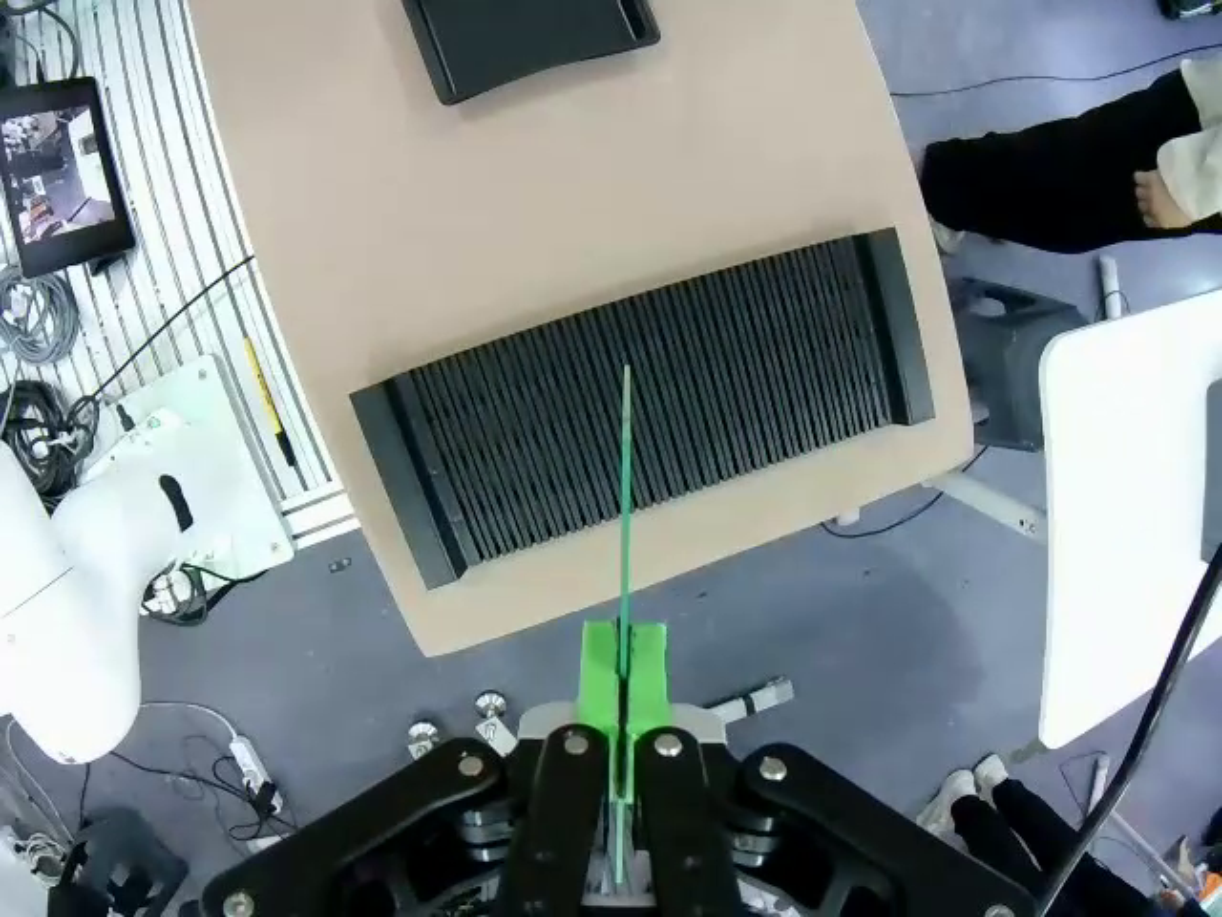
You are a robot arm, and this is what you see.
**I'm curious how wide the black slotted rack is.
A) 16 inches
B) 7 inches
C) 10 inches
D) 5 inches**
B

**For this image, determine the depth of the black slotted rack.
A) 15 inches
B) 23 inches**
B

